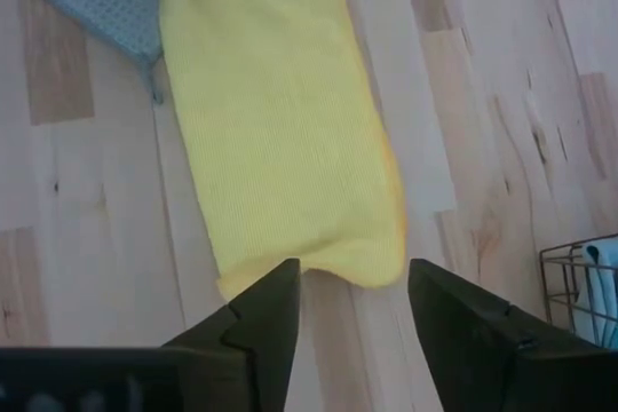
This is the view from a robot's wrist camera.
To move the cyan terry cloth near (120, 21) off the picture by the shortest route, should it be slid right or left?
left
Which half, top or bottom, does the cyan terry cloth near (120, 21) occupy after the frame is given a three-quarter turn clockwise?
bottom
